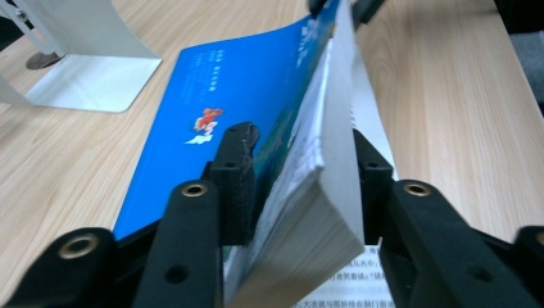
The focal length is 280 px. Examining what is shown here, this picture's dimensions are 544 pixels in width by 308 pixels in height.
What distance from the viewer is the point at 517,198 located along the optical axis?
17.3 cm

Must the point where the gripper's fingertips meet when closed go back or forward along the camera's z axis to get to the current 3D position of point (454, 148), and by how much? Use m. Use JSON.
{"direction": "forward", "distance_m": 0.089}

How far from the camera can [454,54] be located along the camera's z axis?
0.264 meters

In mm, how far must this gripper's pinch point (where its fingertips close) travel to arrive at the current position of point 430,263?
65

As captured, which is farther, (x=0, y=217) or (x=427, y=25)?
(x=427, y=25)

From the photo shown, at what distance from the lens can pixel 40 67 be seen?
331 mm

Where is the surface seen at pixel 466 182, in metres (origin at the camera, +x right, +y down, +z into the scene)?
(0.129, 0.019, 0.183)

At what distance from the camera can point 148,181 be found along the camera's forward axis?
0.640ft

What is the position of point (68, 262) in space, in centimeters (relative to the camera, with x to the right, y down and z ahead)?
(-4.0, 2.1, 5.4)

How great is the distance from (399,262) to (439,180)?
138mm

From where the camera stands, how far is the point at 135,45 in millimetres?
302

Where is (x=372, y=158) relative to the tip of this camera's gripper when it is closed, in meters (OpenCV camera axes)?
(0.020, -0.001, -0.028)

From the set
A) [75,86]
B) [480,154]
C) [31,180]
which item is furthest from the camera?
[75,86]

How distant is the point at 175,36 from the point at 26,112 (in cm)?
17.6

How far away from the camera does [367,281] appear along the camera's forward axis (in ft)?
0.507

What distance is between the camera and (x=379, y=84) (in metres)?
0.250

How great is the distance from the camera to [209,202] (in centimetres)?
7.0

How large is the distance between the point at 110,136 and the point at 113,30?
0.127 m

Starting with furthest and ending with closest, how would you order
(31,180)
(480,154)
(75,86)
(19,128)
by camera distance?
(75,86)
(19,128)
(31,180)
(480,154)

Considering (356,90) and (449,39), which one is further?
(449,39)

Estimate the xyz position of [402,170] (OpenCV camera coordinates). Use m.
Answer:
(0.091, 0.011, 0.194)

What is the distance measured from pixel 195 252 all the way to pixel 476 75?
0.938 feet

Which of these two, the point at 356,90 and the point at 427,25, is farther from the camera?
the point at 427,25

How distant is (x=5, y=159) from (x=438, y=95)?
37.8cm

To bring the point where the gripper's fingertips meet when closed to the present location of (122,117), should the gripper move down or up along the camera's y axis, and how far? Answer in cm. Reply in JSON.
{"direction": "up", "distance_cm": 3.7}

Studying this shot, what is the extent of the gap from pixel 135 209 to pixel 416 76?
25.5 centimetres

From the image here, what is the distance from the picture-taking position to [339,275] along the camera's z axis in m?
0.158
